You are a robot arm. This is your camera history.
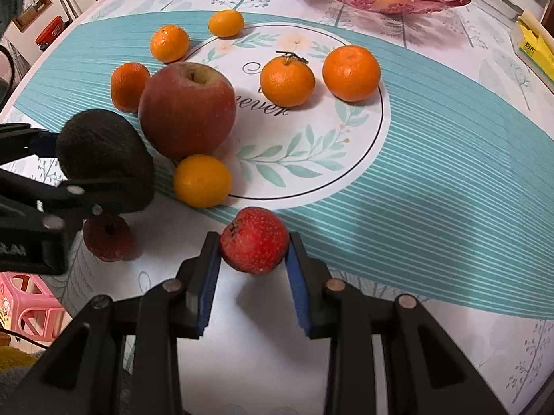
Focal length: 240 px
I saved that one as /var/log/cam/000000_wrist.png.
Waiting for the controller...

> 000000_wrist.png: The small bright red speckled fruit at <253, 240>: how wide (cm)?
2.9
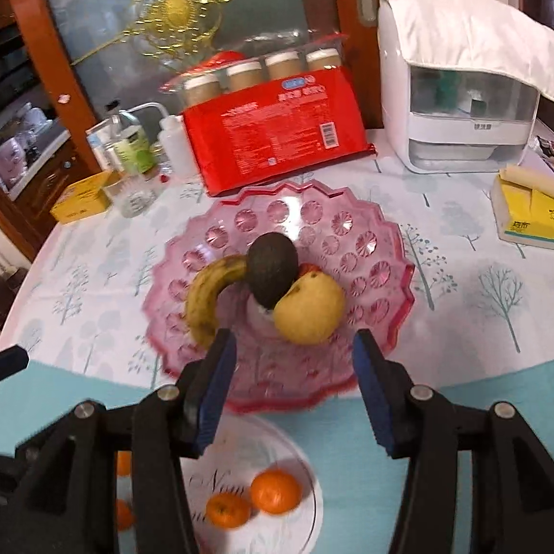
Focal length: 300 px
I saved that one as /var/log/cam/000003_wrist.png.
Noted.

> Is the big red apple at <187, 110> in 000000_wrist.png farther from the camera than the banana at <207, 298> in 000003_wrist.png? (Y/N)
N.
